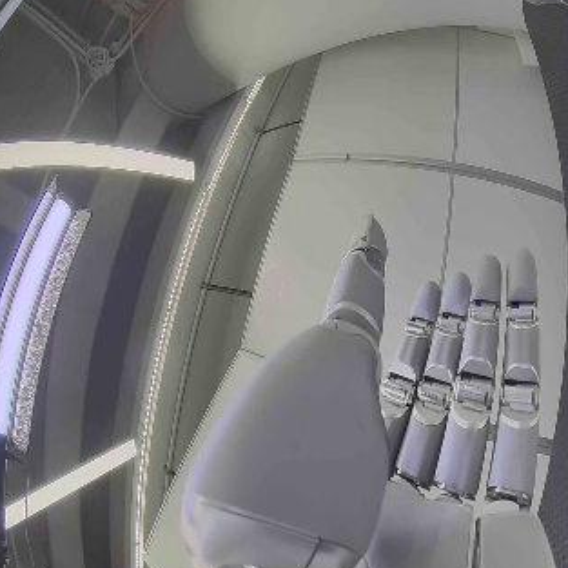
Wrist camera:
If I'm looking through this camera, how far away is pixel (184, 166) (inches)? 52.2 inches
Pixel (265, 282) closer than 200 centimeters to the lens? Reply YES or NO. YES
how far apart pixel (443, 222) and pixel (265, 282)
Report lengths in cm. 83.2 centimeters
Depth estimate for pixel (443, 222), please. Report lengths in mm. 822 millimeters
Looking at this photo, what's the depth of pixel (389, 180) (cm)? 99.2 centimeters
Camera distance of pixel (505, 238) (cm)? 67.5 centimeters
